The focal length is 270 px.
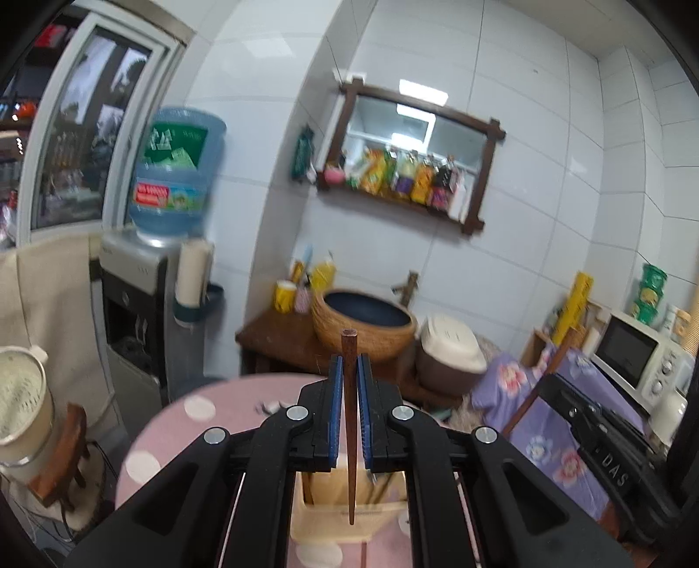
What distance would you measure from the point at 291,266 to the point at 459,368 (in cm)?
84.2

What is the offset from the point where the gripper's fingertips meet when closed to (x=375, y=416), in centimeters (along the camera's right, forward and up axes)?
(0.8, -5.3, -0.3)

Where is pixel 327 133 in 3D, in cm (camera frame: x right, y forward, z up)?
(-10.3, 103.5, 70.9)

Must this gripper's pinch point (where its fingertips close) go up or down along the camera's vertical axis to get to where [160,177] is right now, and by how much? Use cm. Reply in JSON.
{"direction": "up", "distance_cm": 35.1}

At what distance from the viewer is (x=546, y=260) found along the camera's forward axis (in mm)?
1059

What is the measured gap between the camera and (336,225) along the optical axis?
1.149 metres

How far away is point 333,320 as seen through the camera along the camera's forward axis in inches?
32.40

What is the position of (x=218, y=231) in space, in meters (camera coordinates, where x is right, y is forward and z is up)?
(-0.443, 0.807, 0.207)

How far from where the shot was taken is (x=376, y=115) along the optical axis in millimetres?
1002

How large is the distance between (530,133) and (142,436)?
173.8 centimetres

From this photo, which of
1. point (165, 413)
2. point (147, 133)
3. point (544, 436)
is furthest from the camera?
point (544, 436)

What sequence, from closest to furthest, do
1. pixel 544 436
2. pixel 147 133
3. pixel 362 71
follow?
1. pixel 147 133
2. pixel 544 436
3. pixel 362 71

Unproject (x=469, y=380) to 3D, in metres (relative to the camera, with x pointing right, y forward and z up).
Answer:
(0.370, 0.744, -0.270)

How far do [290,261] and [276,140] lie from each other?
1.890 ft

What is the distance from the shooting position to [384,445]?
6.7 centimetres

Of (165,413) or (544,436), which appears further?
(544,436)

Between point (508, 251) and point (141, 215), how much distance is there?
1.424 m

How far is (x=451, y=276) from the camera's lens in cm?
114.7

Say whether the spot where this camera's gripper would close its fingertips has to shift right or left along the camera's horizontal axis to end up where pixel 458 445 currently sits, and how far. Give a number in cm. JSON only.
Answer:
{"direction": "right", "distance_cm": 3.3}

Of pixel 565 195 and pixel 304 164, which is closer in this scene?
pixel 304 164

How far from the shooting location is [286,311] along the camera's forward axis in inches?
42.70

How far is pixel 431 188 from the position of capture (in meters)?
0.968

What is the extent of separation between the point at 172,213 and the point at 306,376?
599 millimetres

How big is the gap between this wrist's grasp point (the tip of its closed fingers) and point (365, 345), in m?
0.689

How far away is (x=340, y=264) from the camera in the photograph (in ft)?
3.902

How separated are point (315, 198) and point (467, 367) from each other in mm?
911

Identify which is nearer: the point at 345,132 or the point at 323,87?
the point at 323,87
